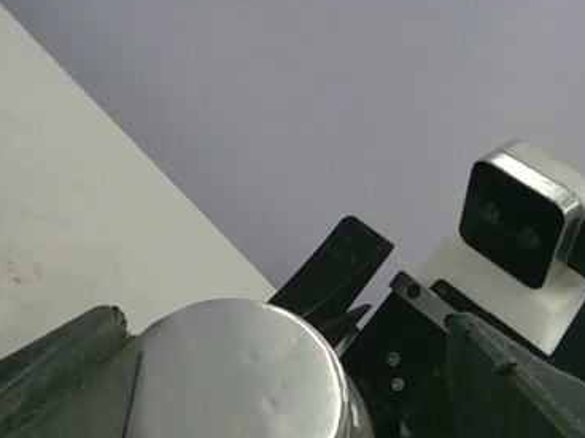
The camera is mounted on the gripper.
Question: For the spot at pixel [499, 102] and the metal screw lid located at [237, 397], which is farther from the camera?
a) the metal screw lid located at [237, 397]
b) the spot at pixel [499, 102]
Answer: b) the spot at pixel [499, 102]

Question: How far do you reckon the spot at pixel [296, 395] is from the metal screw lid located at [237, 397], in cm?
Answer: 1.2cm

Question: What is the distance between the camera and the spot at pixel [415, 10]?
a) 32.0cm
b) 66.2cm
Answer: b) 66.2cm

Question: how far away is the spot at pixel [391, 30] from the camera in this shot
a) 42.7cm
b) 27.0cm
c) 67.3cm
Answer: c) 67.3cm

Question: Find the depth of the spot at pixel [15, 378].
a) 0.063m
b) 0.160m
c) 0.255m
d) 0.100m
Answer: d) 0.100m

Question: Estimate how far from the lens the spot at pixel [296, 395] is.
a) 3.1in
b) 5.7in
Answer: b) 5.7in

